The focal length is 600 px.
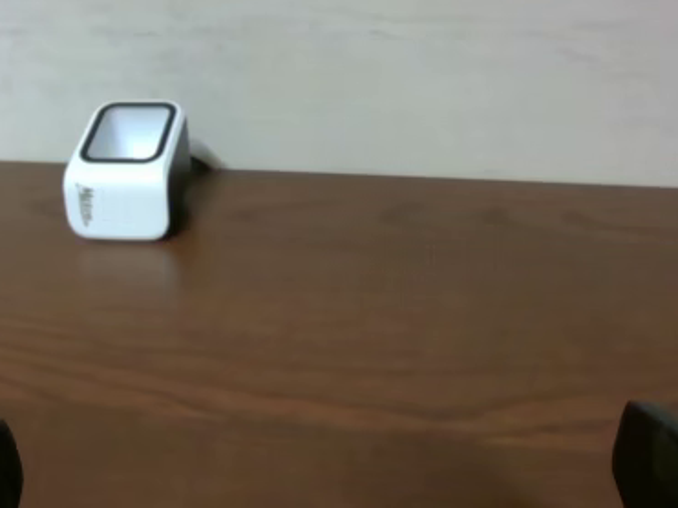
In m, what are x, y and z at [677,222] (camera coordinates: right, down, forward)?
(0.291, -0.028, 0.527)

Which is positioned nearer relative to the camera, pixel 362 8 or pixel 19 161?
pixel 362 8

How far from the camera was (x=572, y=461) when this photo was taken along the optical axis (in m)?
0.303

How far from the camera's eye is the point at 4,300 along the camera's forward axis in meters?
0.412

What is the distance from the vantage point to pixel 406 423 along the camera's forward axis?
12.71 inches

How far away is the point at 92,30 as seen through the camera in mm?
564

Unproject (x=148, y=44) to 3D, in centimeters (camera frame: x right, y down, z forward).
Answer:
(-18.6, -20.4, 56.6)

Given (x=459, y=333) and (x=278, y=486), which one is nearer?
(x=278, y=486)

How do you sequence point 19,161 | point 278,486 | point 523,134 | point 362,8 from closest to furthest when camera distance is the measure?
point 278,486, point 362,8, point 523,134, point 19,161

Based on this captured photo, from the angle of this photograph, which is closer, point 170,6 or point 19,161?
point 170,6

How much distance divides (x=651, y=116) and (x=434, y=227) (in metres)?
0.233

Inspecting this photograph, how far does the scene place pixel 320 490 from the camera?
0.285 m

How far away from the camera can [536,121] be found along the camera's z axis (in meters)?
0.569

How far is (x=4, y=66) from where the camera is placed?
0.590 metres

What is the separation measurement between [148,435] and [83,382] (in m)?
0.064

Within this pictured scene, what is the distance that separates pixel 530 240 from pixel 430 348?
171mm

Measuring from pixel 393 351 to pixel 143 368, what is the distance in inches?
6.07

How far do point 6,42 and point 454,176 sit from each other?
0.473 meters

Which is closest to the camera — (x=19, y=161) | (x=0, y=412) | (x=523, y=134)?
(x=0, y=412)

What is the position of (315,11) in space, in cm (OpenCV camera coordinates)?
(-2.2, -22.0, 53.7)

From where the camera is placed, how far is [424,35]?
1.767ft

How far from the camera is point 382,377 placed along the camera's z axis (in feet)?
1.155

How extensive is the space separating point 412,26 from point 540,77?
126 millimetres
